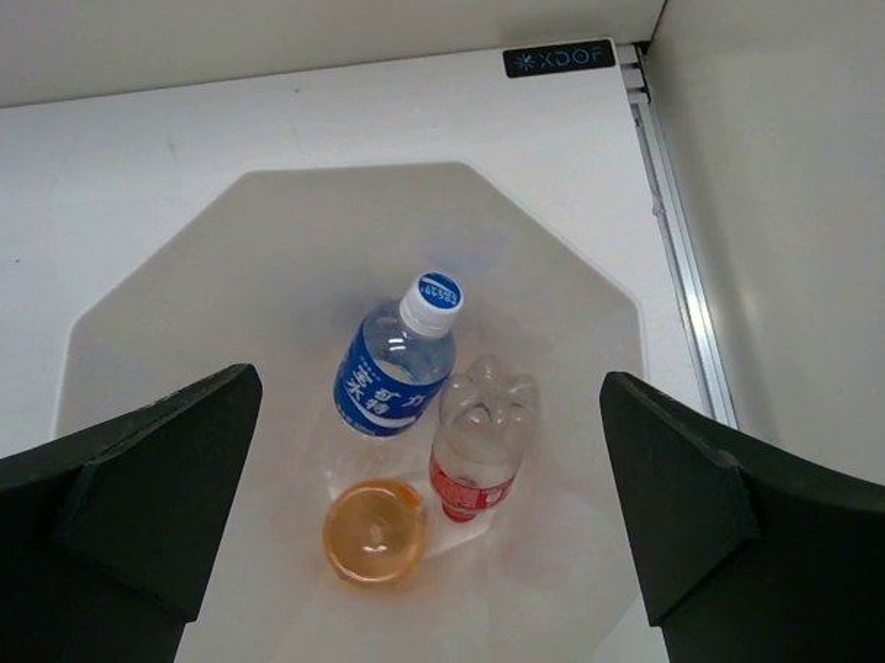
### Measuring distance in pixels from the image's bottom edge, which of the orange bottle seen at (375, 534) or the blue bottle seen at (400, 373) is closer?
the orange bottle

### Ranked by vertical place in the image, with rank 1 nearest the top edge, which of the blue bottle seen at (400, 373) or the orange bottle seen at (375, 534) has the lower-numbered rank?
the blue bottle

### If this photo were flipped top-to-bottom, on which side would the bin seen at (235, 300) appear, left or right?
left

